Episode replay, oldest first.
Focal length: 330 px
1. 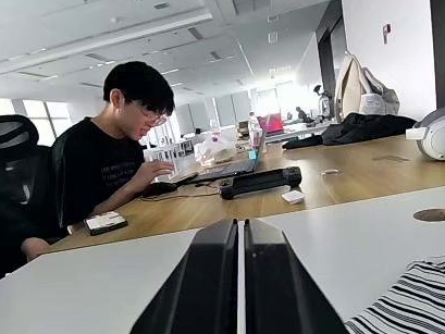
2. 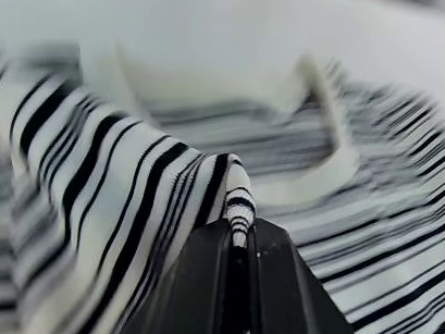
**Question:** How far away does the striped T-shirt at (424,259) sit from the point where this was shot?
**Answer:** 0.197 m

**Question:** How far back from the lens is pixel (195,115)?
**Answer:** 0.215 m

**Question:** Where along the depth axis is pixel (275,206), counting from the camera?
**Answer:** 0.188 m

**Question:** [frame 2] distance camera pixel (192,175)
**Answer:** 0.121 m

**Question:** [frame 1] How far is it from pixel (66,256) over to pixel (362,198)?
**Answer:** 0.560 m

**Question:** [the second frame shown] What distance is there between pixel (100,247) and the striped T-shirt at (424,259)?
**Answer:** 0.192 m

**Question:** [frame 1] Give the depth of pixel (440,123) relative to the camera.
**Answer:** 0.673 m

